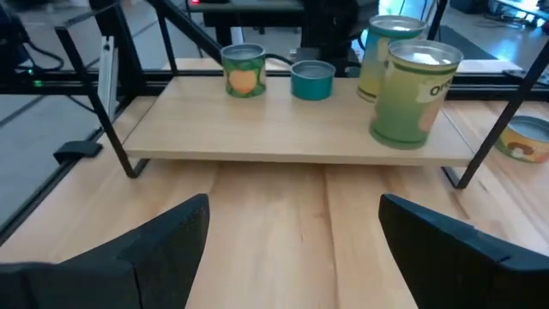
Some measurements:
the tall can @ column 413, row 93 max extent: 113 millimeters
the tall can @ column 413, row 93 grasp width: 62 millimeters
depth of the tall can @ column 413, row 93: 270 millimeters
